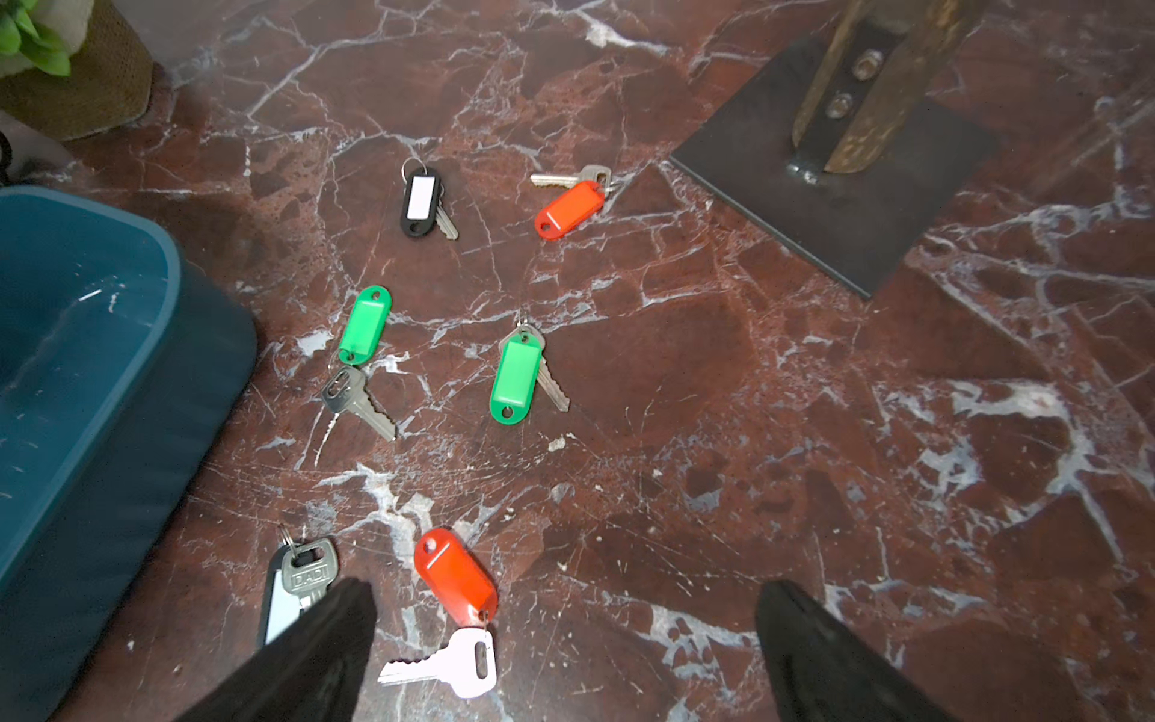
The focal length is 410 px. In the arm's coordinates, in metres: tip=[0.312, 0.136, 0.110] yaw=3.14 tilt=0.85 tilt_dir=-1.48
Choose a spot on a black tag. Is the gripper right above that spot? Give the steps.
Black tag: at (423, 189)
Where the gripper would land: (588, 565)
Error right in the image ≈ -0.104 m
Error up in the image ≈ 0.210 m
Image right, in the arm's axes = (cos(yaw), sin(yaw)) = (cos(3.14), sin(3.14)) = (-1.000, 0.002)
Image up, in the arm's axes = (-sin(yaw), cos(yaw)) = (-0.002, -1.000)
Move = error right · image right + error up · image up = -0.104 · (-1.000, 0.002) + 0.210 · (-0.002, -1.000) = (0.104, -0.210) m
New position = tip + move = (0.312, 0.136) + (0.104, -0.210) = (0.416, -0.074) m
Length of the move = √(0.104² + (-0.210)²) = 0.234 m
Lined up (within 0.02 m)? 0.234 ≥ 0.02, so no
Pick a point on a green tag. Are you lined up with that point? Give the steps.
Green tag: at (375, 302)
Where the gripper would land: (588, 565)
Error right in the image ≈ -0.126 m
Error up in the image ≈ 0.134 m
Image right, in the arm's axes = (cos(yaw), sin(yaw)) = (cos(3.14), sin(3.14)) = (-1.000, 0.002)
Image up, in the arm's axes = (-sin(yaw), cos(yaw)) = (-0.002, -1.000)
Move = error right · image right + error up · image up = -0.126 · (-1.000, 0.002) + 0.134 · (-0.002, -1.000) = (0.126, -0.134) m
New position = tip + move = (0.312, 0.136) + (0.126, -0.134) = (0.438, 0.002) m
Length of the move = √(0.126² + (-0.134)²) = 0.184 m
Lined up (within 0.02 m)? 0.184 ≥ 0.02, so no
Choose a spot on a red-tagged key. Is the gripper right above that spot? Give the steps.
Red-tagged key: at (459, 582)
Where the gripper would land: (588, 565)
Error right in the image ≈ -0.060 m
Error up in the image ≈ -0.007 m
Image right, in the arm's axes = (cos(yaw), sin(yaw)) = (cos(3.14), sin(3.14)) = (-1.000, 0.002)
Image up, in the arm's axes = (-sin(yaw), cos(yaw)) = (-0.002, -1.000)
Move = error right · image right + error up · image up = -0.060 · (-1.000, 0.002) + (-0.007) · (-0.002, -1.000) = (0.060, 0.007) m
New position = tip + move = (0.312, 0.136) + (0.060, 0.007) = (0.372, 0.143) m
Length of the move = √(0.060² + 0.007²) = 0.060 m
Lined up (within 0.02 m)? 0.060 ≥ 0.02, so no
